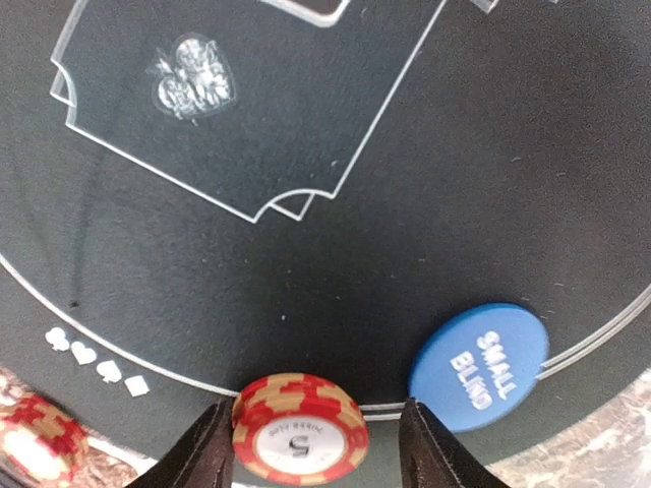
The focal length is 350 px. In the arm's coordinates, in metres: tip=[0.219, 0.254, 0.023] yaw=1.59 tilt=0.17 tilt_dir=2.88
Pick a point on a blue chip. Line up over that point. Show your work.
Blue chip: pixel (475, 370)
Going straight down, the gripper lands at: (317, 421)
Error right in the picture ≈ 0.048 m
Error up in the picture ≈ 0.013 m
Picture right, in the arm's axes = (cos(yaw), sin(yaw)) = (cos(1.59), sin(1.59)) = (-0.019, 1.000)
Picture up, in the arm's axes = (-sin(yaw), cos(yaw)) = (-1.000, -0.019)
Move = error right · picture right + error up · picture up = 0.048 · (-0.019, 1.000) + 0.013 · (-1.000, -0.019) = (-0.014, 0.048) m
Target = tip + move = (0.219, 0.254) + (-0.014, 0.048) = (0.205, 0.302) m
Length of the move = √((-0.014)² + 0.048²) = 0.050 m
Lined up to begin with (within 0.02 m)? 0.050 ≥ 0.02, so no
